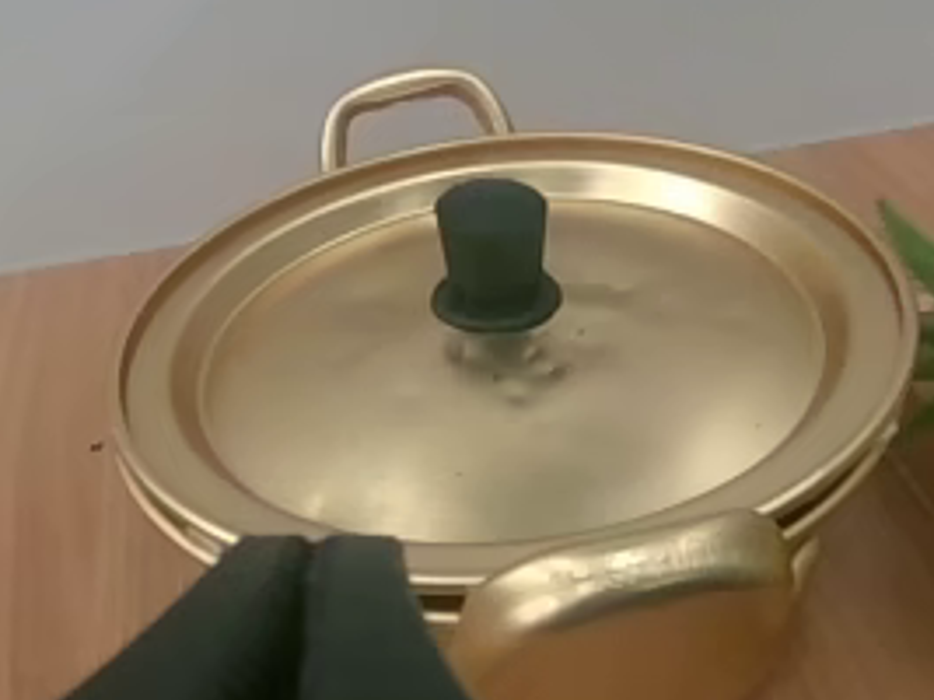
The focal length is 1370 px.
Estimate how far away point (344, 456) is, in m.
0.26
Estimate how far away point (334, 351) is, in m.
0.29
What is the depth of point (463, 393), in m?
0.27
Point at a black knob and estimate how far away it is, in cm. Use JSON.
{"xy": [494, 288], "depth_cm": 28.1}
